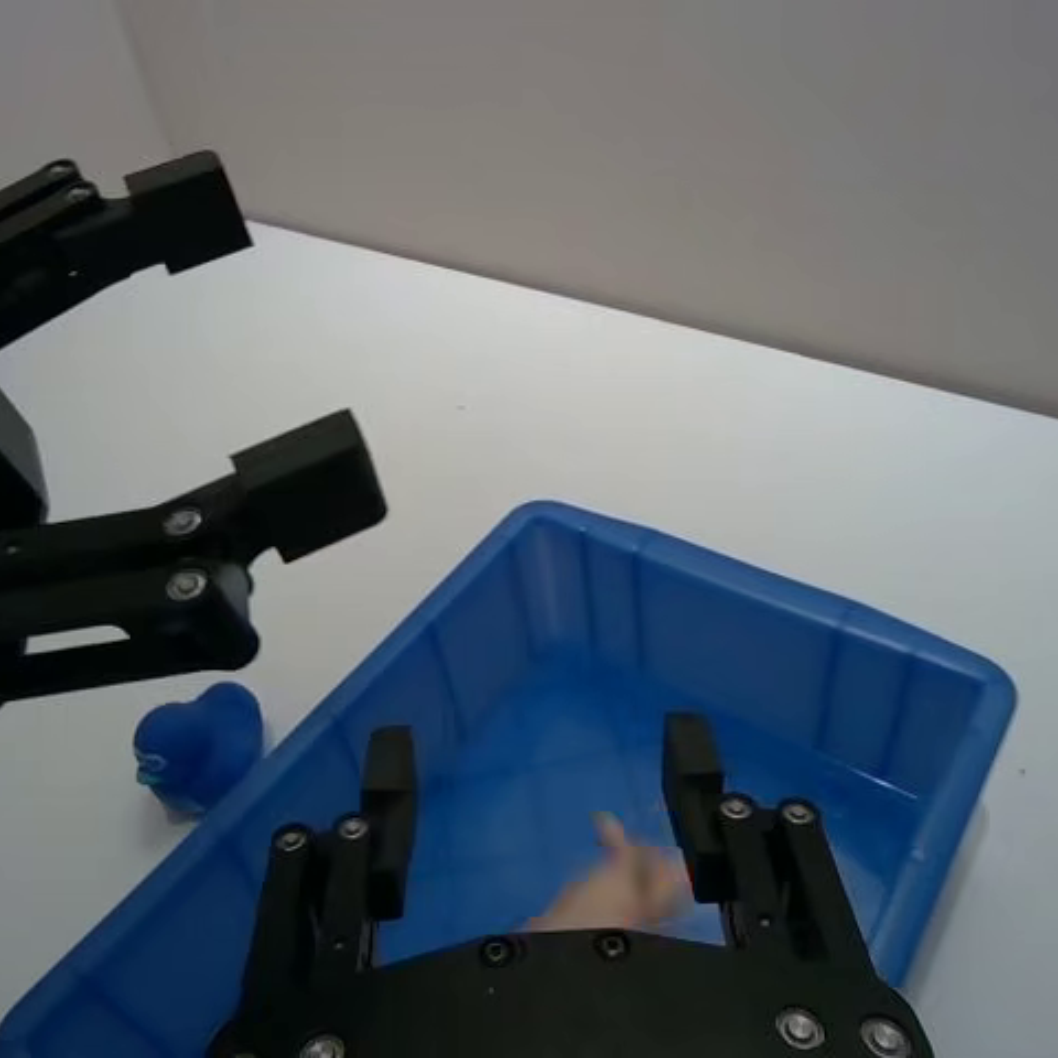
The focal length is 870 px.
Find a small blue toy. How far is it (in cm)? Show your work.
Position in the image: (197, 748)
Endpoints: (153, 788), (248, 693)
Size in the image = sqrt((248 - 153)^2 + (788 - 693)^2) = 134 px
Real size ≈ 4.9 cm
Distance = focal length * real size / size in the image = 870 * 4.9 / 134 = 31.8 cm
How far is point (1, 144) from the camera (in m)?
0.673
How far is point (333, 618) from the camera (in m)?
0.407
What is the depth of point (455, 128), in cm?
58.2
